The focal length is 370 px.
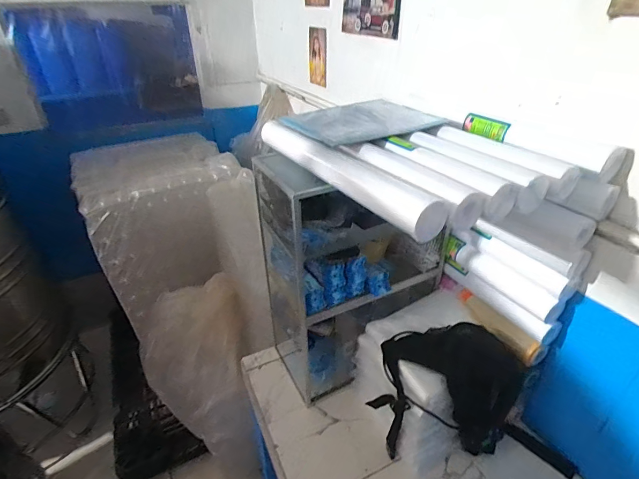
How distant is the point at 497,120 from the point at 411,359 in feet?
1.76

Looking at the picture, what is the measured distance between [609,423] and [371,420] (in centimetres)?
48.7

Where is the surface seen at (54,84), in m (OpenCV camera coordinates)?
(-1.250, -0.731, 1.740)

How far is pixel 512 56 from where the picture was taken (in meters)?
0.72

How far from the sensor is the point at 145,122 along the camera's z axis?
7.195 feet

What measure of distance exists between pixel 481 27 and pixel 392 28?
30.6 centimetres

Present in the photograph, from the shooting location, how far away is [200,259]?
1674mm

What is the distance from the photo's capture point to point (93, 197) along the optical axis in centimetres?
131.6

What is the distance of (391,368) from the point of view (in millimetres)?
809

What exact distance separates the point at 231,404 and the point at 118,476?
2.517 ft

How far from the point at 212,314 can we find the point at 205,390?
0.864 ft

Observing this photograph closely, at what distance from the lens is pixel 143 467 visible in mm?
1583

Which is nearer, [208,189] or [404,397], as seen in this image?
[404,397]

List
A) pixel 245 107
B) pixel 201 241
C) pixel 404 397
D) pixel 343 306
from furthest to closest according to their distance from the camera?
pixel 245 107
pixel 201 241
pixel 343 306
pixel 404 397

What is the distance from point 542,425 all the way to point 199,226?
1331 mm

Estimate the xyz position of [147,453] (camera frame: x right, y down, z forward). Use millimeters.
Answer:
(-742, 922, 1586)

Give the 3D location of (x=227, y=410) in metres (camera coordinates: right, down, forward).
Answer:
(-0.320, 0.597, 1.282)

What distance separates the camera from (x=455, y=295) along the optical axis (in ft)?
3.11

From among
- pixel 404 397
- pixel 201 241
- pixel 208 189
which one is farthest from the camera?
pixel 201 241

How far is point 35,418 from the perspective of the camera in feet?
5.05

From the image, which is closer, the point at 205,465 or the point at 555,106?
the point at 555,106

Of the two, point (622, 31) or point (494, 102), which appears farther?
point (494, 102)

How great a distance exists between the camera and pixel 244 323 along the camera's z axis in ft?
4.18
